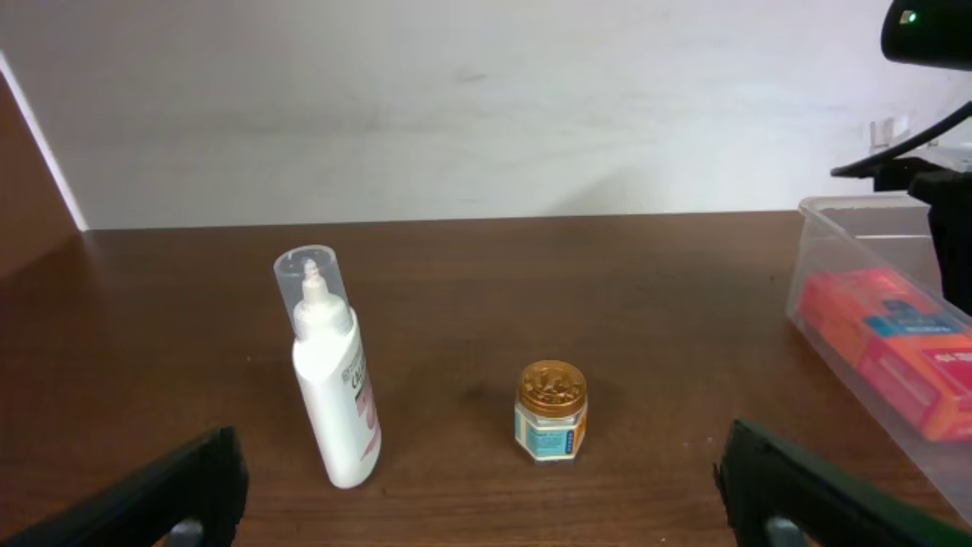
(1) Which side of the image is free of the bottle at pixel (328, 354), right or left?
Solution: right
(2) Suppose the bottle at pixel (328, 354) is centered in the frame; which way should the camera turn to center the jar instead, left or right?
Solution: right
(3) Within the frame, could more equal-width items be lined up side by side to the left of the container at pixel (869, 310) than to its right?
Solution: yes
